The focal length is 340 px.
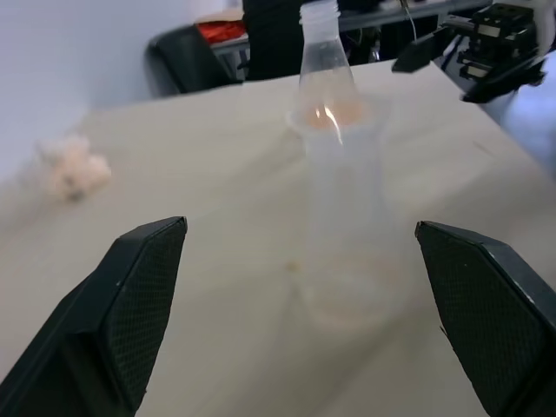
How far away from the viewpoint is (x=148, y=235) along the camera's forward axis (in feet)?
0.249

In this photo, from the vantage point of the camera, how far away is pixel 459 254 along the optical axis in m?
0.079

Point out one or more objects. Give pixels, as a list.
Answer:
- clear funnel (334, 117)

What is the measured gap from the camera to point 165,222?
90 millimetres

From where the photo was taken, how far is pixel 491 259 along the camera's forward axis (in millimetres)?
69

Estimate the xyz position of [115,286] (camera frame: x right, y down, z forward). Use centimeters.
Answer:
(-2.9, 1.4, 6.2)

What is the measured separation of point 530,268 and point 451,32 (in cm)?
31.8

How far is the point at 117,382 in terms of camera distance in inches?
2.41

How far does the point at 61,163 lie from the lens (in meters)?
0.516

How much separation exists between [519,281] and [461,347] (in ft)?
0.077

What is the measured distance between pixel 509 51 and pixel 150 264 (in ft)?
1.118

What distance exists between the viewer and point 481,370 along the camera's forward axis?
0.071 meters

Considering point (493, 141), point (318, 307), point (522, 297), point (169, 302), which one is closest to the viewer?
point (522, 297)

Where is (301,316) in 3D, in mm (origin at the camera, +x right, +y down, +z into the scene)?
(18, 83, 268)

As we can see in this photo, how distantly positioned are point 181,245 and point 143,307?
29 millimetres

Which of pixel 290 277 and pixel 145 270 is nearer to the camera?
pixel 145 270

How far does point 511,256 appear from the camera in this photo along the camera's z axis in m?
0.070

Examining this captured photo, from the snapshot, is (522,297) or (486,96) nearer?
(522,297)
